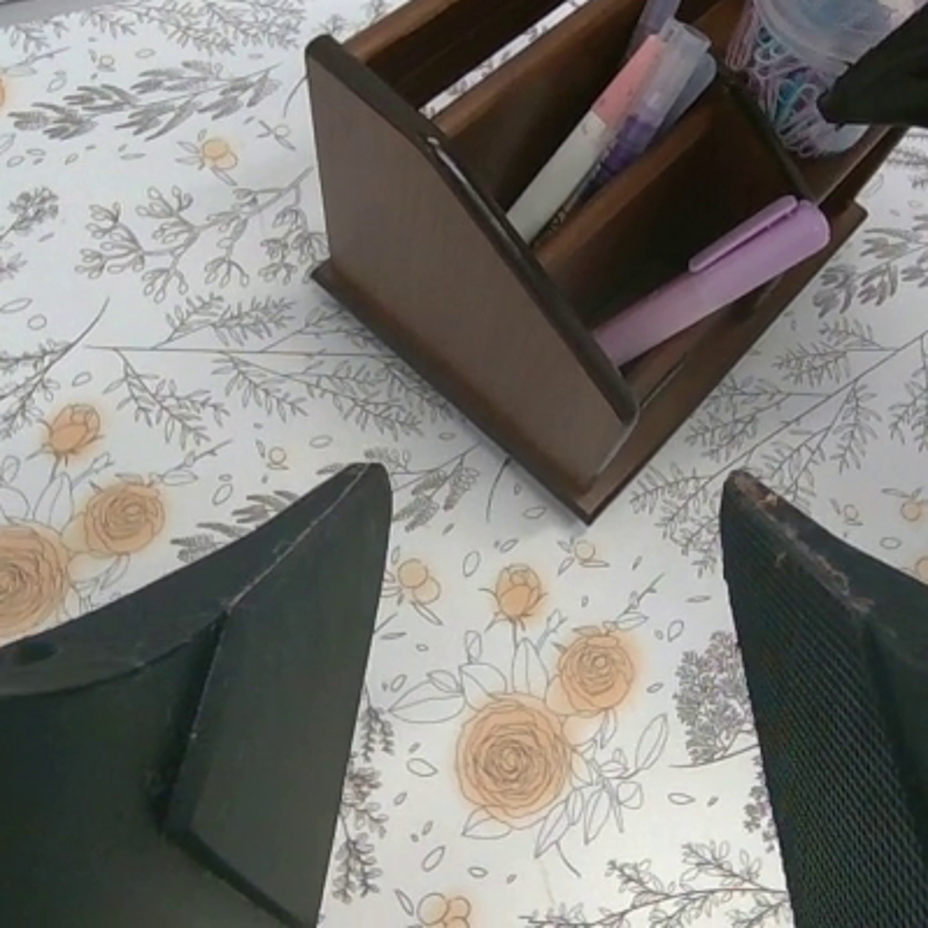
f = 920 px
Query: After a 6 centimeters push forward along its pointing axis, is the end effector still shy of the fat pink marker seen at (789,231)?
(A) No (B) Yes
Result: B
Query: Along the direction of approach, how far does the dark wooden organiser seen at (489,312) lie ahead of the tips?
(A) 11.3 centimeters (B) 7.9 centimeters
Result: A
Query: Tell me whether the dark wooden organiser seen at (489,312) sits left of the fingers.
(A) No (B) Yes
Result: B
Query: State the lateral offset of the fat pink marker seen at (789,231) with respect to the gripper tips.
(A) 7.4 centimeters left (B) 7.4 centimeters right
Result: B
